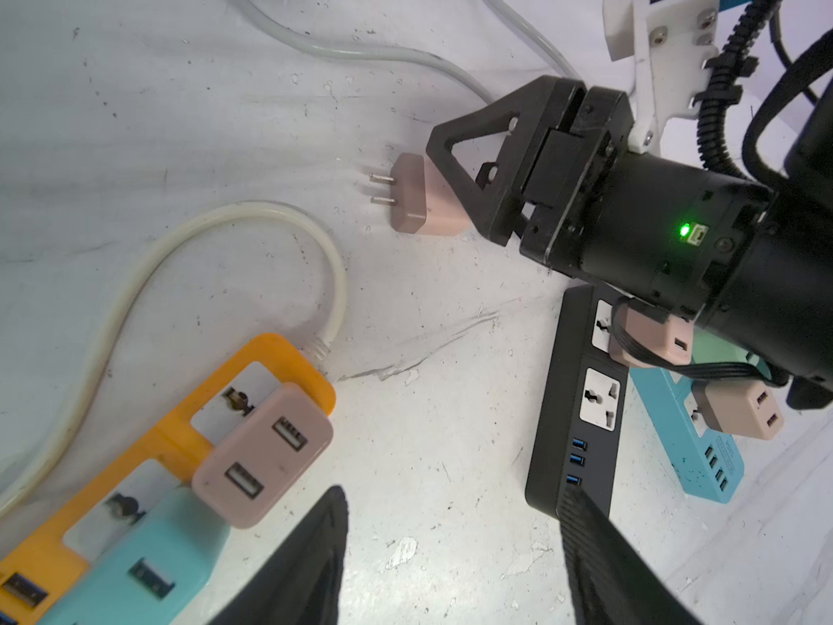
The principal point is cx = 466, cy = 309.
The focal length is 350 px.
- Report x, y, z in metres for the teal plastic charger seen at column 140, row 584, relative to the camera, with axes x forward, y left, z up.
= (0.101, 0.092, -0.074)
